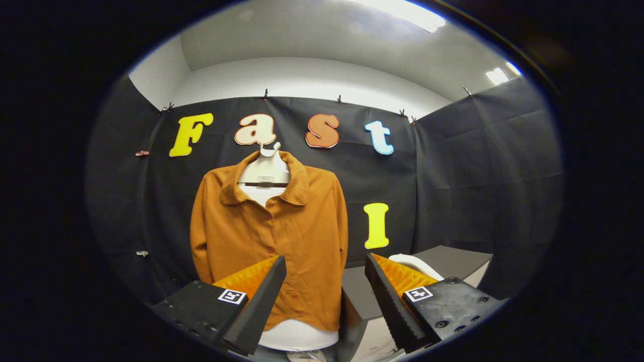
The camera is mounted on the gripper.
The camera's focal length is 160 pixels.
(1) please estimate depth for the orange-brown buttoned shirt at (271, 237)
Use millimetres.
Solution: 373 millimetres
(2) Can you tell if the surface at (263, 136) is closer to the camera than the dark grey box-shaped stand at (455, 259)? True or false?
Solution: false
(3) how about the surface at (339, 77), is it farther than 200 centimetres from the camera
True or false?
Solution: false
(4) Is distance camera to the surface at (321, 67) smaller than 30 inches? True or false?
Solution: false
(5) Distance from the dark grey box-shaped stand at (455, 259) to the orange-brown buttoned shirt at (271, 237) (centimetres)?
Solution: 68.7 centimetres
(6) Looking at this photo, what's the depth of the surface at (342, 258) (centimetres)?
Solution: 42.3 centimetres
